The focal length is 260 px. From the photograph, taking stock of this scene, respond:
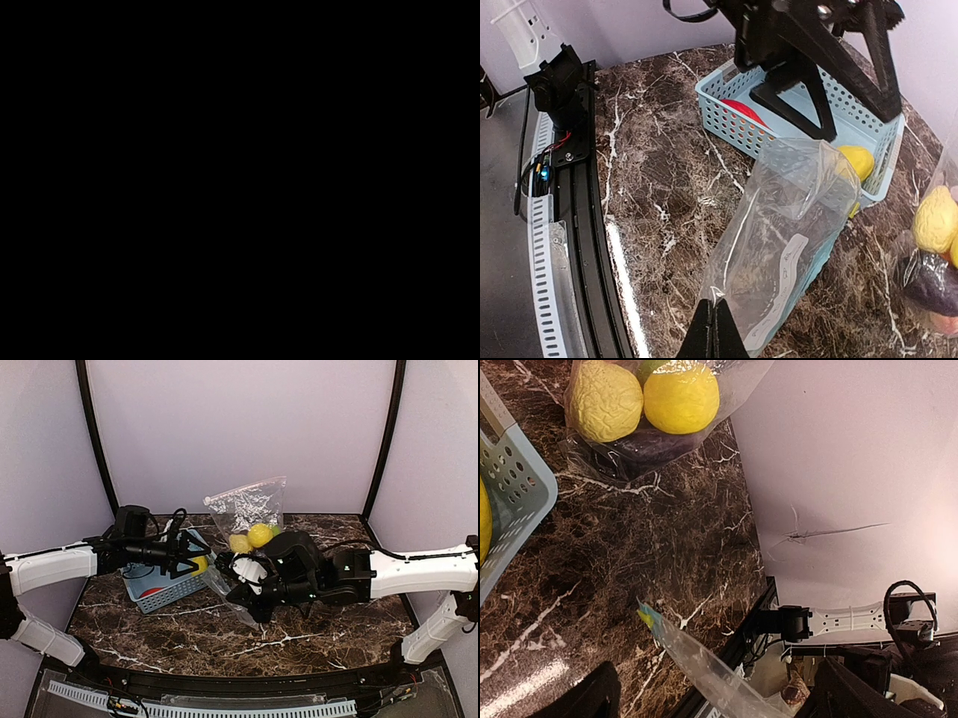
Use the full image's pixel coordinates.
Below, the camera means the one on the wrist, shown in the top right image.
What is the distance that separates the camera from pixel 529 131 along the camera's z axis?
1.367 feet

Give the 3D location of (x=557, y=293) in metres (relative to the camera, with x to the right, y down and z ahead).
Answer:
(-0.203, 0.150, 0.272)

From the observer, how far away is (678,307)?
27.6cm

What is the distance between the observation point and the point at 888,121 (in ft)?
0.34

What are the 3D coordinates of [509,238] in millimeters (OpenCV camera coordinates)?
(-314, 91, 304)

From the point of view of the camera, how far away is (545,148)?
1.249 feet

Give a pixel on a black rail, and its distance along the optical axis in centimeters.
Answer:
(591, 246), 31.0 centimeters

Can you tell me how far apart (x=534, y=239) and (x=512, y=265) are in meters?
0.06

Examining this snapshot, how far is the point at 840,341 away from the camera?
24.8 centimetres

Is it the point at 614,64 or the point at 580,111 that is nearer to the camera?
the point at 580,111

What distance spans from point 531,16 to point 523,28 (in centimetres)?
2.0

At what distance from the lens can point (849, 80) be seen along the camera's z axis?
101 mm

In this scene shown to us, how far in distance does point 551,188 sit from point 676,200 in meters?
0.21

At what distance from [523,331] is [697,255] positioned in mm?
271

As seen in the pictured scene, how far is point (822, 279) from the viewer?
292 millimetres

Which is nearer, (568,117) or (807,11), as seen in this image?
(807,11)

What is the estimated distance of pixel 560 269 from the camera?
0.948ft

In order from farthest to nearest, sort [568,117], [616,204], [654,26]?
[654,26] > [568,117] > [616,204]
